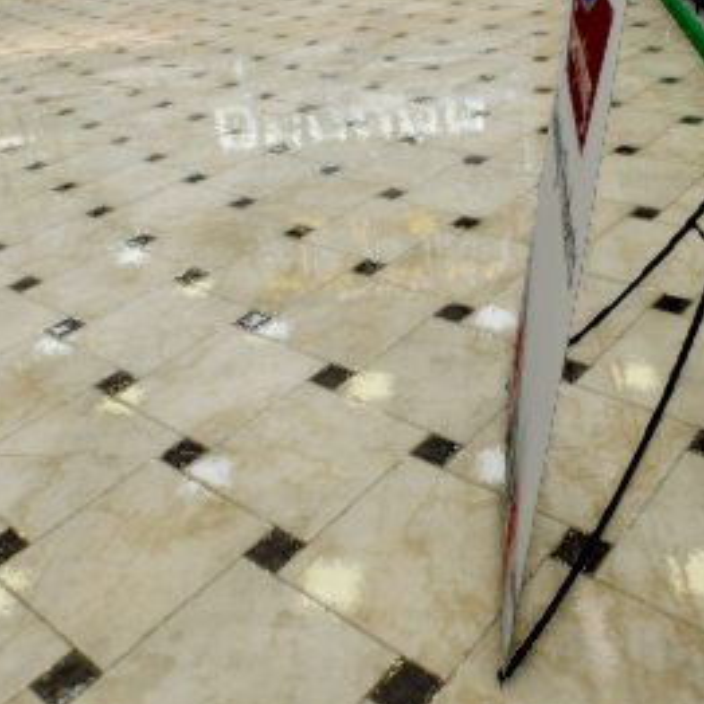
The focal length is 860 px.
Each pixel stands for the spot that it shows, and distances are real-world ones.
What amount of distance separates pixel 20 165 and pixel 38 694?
3.31 m

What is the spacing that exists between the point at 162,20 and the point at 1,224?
4.42 metres

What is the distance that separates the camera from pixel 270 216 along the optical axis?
336 cm

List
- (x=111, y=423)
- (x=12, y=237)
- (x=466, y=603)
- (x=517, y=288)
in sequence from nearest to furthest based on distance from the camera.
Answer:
(x=466, y=603), (x=111, y=423), (x=517, y=288), (x=12, y=237)

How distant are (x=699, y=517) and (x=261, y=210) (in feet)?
7.17

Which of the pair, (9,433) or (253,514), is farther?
(9,433)

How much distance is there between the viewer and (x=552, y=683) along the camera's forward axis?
4.90 ft

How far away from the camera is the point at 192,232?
3.34 meters

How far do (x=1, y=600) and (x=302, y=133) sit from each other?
2859 millimetres

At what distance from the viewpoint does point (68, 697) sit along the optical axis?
1.64 metres

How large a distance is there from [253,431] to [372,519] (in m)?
0.47

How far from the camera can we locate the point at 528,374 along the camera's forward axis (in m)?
1.63

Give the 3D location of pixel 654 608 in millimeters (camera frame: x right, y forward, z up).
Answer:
(552, 1579, -457)

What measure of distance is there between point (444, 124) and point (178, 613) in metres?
2.87

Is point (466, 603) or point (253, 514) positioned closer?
point (466, 603)

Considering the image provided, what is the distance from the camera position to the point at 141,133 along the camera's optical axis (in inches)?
180

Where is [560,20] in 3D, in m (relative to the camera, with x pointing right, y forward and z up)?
(1.41, 5.52, 2.25)

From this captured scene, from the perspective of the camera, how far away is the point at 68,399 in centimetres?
247

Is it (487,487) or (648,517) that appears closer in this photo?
(648,517)

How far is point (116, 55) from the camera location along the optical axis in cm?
638

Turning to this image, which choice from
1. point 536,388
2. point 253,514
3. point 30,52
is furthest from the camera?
point 30,52

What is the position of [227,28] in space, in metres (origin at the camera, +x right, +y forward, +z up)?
(-0.99, 6.73, 2.61)

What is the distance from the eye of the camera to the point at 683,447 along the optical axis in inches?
75.3
